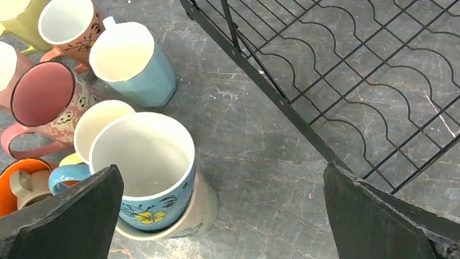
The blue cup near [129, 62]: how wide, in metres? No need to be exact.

0.08 metres

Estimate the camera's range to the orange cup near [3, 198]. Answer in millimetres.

434 millimetres

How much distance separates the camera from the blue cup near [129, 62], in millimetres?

418 millimetres

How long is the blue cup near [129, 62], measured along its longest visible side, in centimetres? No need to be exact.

12 centimetres

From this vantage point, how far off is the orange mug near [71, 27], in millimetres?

473 millimetres

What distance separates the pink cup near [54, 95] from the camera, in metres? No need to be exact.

0.42 metres

